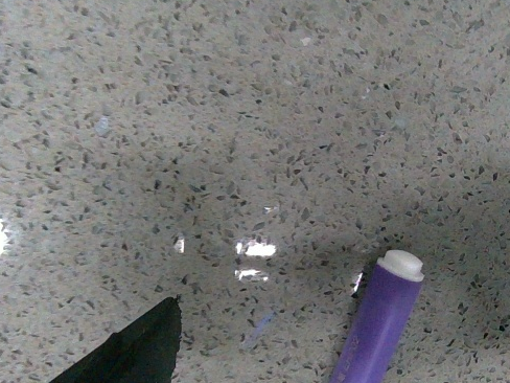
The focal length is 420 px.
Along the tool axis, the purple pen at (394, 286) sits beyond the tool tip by 2 centimeters.
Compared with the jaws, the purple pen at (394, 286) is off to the right.
